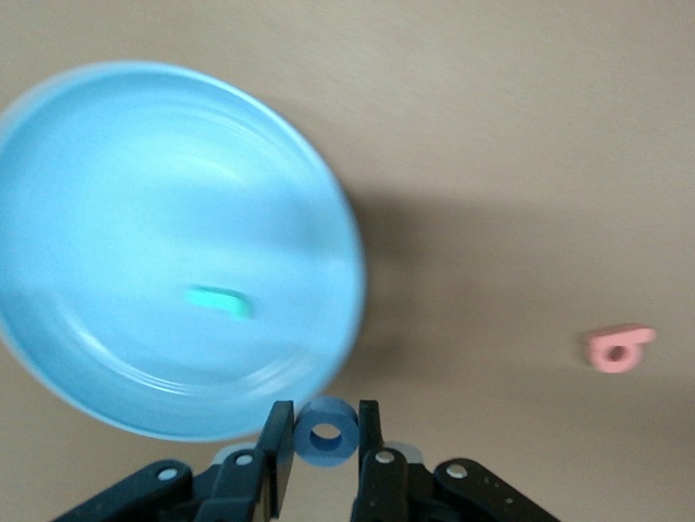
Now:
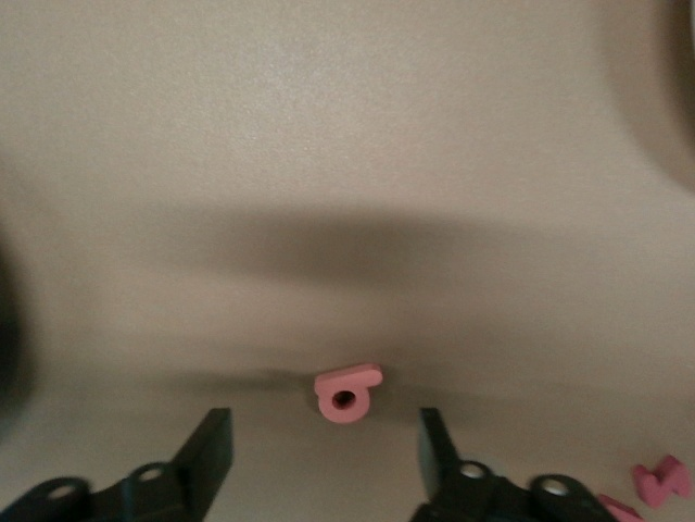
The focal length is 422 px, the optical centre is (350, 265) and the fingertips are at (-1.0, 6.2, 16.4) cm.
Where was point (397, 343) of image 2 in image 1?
[666, 306]
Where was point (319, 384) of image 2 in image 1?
[592, 340]
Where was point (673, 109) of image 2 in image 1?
out of view
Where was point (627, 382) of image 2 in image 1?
out of view
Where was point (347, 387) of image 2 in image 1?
[619, 343]
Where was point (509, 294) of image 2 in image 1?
out of view
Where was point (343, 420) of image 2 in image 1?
[614, 370]
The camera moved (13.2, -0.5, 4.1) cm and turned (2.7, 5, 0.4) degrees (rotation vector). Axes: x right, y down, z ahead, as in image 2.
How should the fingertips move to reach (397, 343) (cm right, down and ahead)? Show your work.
Same point in image 1: (666, 306)
Lens distortion: small
With the camera's turn undone = (666, 306) rotated by (-2.7, -5, -0.4) degrees = (614, 321)
Shift in x = 614 - 397 = 217 px
Pixels from centre = 614 - 350 = 264 px
Depth = (focal length * move right - pixels from centre * move ahead) / shift = (422 * 13.2 - 264 * 4.1) / 217 = (5570.4 - 1082.4) / 217 = 4488 / 217 = 20.7 cm
Right of the camera = (x - centre x) * depth / focal length = (397 - 350) * 20.7 / 422 = 2.3 cm
Down from the camera = (y - centre y) * depth / focal length = (343 - 265) * 20.7 / 422 = 3.8 cm
From the fingertips = (right, down, depth) - fingertips = (2.3, 3.8, 20.7) - (-1.0, 6.2, 16.4) = (3.3, -2.4, 4.3) cm
Would closing now pinch that exact spot? no
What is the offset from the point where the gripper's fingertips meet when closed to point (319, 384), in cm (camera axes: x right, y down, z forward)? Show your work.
Same point in image 1: (592, 340)
Lens distortion: small
With the camera's turn undone = (592, 340) rotated by (-2.7, -5, -0.4) degrees = (548, 355)
Shift in x = 548 - 319 = 229 px
Pixels from centre = 548 - 350 = 198 px
Depth = (focal length * move right - pixels from centre * move ahead) / shift = (422 * 13.2 - 198 * 4.1) / 229 = (5570.4 - 811.8) / 229 = 4758.6 / 229 = 20.8 cm
Right of the camera = (x - centre x) * depth / focal length = (319 - 350) * 20.8 / 422 = -1.5 cm
Down from the camera = (y - centre y) * depth / focal length = (384 - 265) * 20.8 / 422 = 5.9 cm
From the fingertips = (right, down, depth) - fingertips = (-1.5, 5.9, 20.8) - (-1.0, 6.2, 16.4) = (-0.5, -0.3, 4.4) cm
Would closing now pinch that exact spot? no
